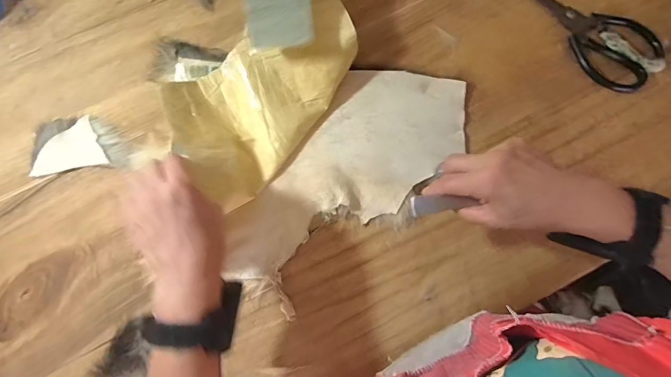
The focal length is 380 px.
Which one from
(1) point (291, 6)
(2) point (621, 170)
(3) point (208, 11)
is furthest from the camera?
(3) point (208, 11)

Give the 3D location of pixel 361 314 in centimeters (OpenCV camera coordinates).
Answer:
(3.1, 15.2, 45.5)

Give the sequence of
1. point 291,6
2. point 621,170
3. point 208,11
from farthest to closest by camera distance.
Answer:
point 208,11
point 621,170
point 291,6

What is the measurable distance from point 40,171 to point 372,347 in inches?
18.99

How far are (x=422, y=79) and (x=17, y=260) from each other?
57.1cm

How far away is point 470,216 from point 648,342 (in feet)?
0.553

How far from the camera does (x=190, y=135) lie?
440 mm

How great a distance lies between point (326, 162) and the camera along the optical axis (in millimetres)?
485

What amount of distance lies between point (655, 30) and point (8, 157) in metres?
0.901

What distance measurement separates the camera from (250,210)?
1.561 feet

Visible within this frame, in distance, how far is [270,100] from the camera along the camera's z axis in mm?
476

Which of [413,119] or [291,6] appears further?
[413,119]

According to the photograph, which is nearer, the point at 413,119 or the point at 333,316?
the point at 333,316

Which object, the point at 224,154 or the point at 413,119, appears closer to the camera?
the point at 224,154

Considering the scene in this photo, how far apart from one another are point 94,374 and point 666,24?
0.868 metres

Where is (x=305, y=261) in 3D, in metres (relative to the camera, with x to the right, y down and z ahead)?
(-0.038, 0.091, 0.469)

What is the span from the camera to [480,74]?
1.697 feet

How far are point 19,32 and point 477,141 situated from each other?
656mm

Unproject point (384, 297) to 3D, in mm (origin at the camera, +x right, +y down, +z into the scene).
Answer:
(60, 134, 459)

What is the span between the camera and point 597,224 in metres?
0.329

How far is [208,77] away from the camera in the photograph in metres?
0.488

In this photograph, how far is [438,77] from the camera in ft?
1.666

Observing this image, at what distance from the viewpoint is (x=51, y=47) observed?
0.528 metres
